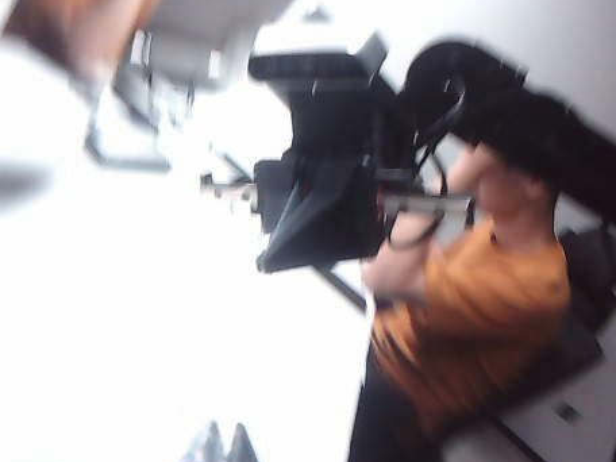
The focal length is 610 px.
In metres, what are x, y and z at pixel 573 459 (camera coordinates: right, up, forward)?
(1.331, -1.148, 3.220)

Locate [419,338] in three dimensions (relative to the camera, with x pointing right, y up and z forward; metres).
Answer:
(0.231, -0.223, 1.302)

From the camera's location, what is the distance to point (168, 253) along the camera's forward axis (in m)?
0.711

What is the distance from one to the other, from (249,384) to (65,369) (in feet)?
0.716

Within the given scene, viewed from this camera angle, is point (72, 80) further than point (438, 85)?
Yes

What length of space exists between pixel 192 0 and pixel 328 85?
0.963 metres

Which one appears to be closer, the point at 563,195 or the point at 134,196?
the point at 563,195

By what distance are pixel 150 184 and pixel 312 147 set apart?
51.4 centimetres

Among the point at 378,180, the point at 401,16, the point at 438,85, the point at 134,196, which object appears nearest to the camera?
the point at 378,180

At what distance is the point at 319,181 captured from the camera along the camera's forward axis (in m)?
0.324

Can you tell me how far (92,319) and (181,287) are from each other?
159 mm

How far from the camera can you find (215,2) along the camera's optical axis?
1268 millimetres

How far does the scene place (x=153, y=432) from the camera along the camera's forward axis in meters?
0.480

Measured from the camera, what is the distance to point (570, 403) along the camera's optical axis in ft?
10.620

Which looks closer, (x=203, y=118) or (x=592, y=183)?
(x=592, y=183)

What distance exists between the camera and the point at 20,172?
58.8cm

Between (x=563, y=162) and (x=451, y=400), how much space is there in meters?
0.965

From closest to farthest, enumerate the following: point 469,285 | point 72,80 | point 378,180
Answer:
point 378,180
point 72,80
point 469,285

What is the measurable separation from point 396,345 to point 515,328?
0.262 meters

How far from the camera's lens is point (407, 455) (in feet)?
4.385

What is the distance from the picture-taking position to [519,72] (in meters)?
0.403

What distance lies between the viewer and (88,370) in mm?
476

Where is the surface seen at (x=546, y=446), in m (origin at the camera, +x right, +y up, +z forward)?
(1.225, -1.107, 3.291)
